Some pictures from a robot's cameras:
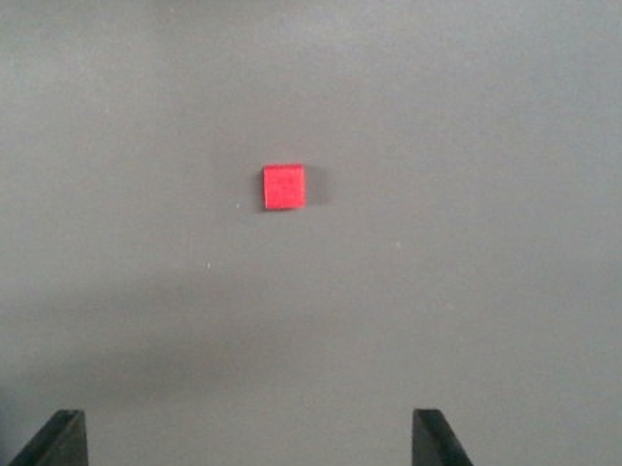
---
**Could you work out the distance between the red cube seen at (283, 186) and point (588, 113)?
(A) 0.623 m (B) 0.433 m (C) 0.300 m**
C

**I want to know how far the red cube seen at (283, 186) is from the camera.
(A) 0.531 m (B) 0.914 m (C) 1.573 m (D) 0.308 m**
A

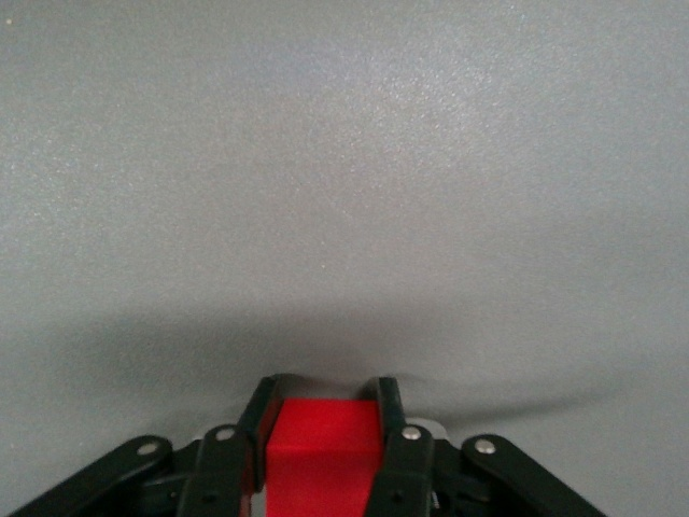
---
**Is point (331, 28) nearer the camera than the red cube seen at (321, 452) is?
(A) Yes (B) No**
B

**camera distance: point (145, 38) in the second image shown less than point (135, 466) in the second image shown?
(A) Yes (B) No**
B

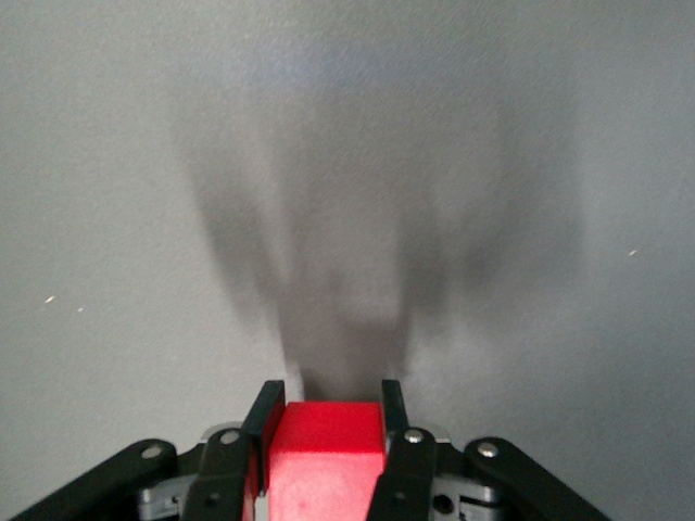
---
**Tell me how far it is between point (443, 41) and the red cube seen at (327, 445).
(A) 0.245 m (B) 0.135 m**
B

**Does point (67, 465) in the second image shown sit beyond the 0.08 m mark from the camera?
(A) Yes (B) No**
A

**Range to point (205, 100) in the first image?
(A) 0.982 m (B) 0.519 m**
B

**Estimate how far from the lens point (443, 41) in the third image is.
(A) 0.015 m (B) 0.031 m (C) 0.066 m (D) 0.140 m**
D

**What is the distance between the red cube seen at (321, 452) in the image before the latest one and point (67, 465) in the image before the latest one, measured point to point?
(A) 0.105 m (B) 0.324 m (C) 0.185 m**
A

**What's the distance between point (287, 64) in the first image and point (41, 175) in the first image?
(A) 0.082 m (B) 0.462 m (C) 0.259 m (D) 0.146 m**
C

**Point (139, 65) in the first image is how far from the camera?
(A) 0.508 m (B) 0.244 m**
A

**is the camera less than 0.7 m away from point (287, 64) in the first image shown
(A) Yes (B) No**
A

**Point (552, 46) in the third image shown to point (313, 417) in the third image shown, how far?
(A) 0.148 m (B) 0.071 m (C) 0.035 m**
A

